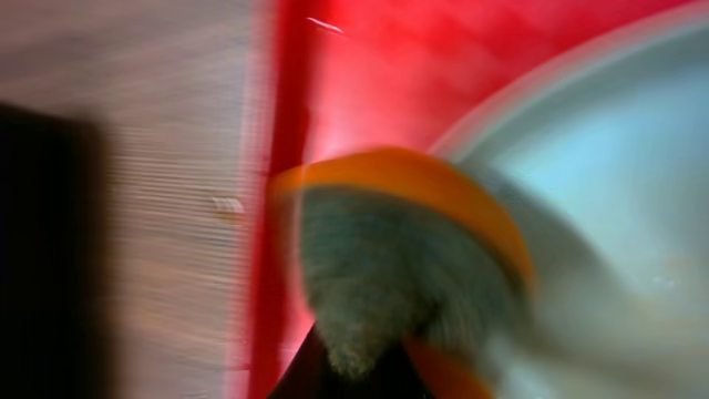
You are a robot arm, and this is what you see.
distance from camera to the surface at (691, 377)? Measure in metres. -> approx. 0.089m
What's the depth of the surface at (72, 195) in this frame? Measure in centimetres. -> approx. 17.7cm
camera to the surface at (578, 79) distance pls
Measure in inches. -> approx. 3.7in
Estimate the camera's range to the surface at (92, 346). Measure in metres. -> approx. 0.184m
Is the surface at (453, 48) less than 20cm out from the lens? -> yes
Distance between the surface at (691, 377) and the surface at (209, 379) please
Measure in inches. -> approx. 6.6in
